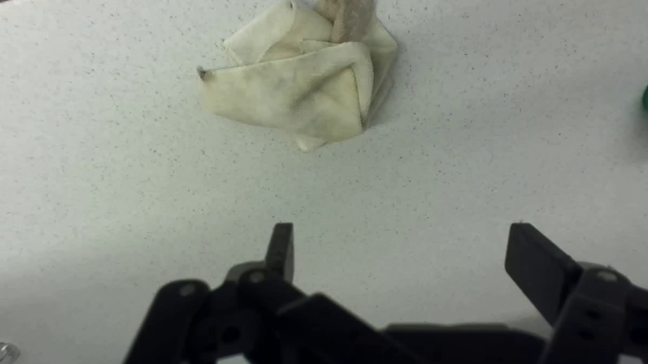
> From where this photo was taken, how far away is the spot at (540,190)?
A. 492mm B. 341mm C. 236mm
A.
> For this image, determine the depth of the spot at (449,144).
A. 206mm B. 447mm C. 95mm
B.
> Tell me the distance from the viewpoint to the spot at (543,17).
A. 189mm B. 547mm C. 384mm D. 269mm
C.
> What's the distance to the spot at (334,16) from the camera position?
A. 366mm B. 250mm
A.
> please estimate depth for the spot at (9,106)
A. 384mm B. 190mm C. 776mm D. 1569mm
A.
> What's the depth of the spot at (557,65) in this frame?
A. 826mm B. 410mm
B.
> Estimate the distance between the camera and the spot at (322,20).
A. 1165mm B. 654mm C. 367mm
C.
